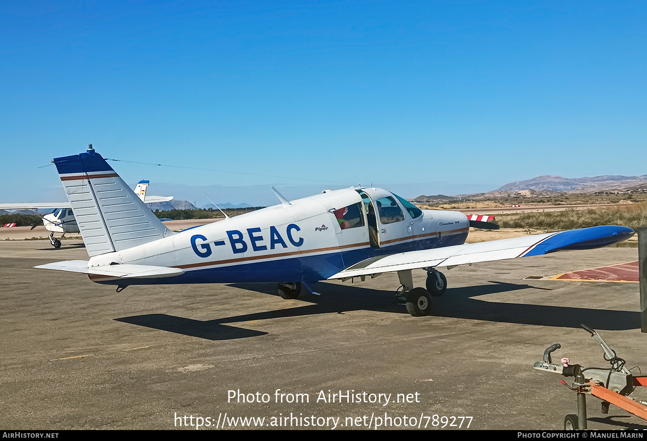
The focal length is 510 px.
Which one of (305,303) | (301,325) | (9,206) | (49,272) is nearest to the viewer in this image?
(301,325)

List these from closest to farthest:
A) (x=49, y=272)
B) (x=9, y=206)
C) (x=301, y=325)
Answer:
1. (x=301, y=325)
2. (x=49, y=272)
3. (x=9, y=206)

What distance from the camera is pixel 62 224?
1335 inches

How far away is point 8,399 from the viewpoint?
6277 millimetres

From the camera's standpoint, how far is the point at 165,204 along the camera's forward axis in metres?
41.7

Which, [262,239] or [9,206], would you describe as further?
[9,206]

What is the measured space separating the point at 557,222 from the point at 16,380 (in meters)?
36.1

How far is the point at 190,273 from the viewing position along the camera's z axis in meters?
9.84

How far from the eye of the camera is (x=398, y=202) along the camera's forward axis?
41.2ft

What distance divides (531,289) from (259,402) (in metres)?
10.1

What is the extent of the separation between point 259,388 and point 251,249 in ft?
14.0

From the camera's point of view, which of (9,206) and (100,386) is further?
(9,206)

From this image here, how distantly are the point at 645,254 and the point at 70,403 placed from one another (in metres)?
6.20

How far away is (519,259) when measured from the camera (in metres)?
21.0

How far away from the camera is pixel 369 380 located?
6.75m

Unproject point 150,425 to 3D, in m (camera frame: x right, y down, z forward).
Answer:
(-1.84, 2.18, 5.39)

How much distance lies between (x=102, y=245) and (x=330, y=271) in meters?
4.80

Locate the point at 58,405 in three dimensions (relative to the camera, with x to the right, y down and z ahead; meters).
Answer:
(-3.16, 2.20, 6.05)

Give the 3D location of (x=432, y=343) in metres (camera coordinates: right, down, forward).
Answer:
(1.87, 2.10, 8.63)

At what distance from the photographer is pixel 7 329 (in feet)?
34.1

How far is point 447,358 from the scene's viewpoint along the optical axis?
302 inches

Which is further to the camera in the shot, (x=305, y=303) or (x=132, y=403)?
(x=305, y=303)

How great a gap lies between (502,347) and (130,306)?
9087 mm
